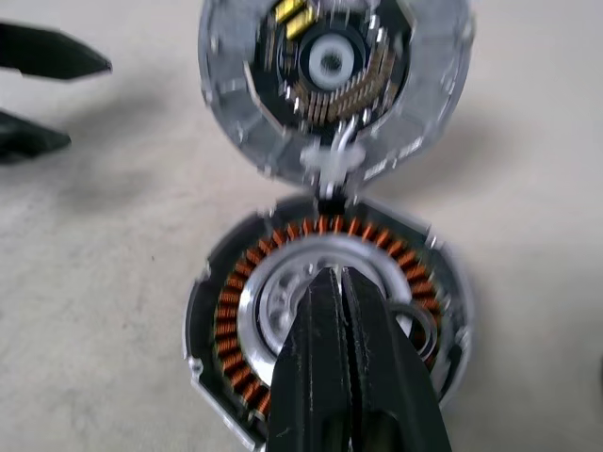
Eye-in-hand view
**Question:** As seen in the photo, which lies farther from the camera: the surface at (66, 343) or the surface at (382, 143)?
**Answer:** Between the surface at (66, 343) and the surface at (382, 143), the more distant from the lens is the surface at (66, 343).

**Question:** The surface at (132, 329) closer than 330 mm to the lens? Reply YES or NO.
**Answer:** YES

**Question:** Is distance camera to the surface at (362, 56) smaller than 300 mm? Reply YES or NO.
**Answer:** YES

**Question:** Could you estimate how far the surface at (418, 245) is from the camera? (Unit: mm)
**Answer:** In this image, the depth of the surface at (418, 245) is roughly 129 mm.

